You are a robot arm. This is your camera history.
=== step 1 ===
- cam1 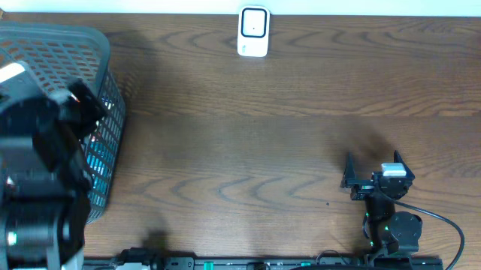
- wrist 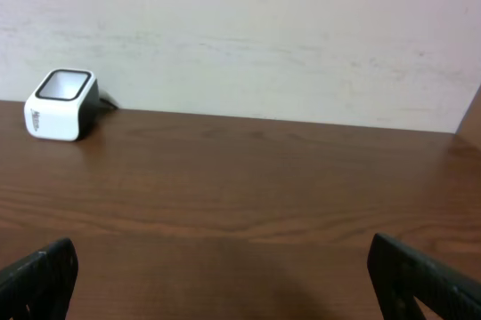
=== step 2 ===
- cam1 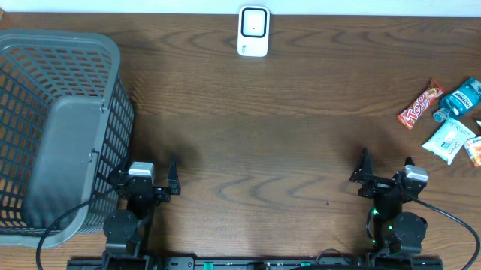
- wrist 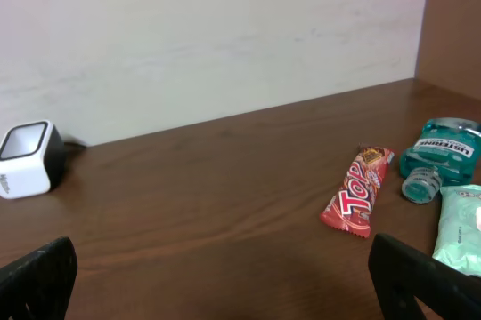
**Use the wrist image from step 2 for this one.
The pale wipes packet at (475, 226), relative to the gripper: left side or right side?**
right

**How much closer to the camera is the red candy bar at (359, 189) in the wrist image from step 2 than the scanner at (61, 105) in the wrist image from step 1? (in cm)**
11.7 cm

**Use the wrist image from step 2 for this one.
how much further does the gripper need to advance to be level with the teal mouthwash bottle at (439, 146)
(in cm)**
24.5 cm

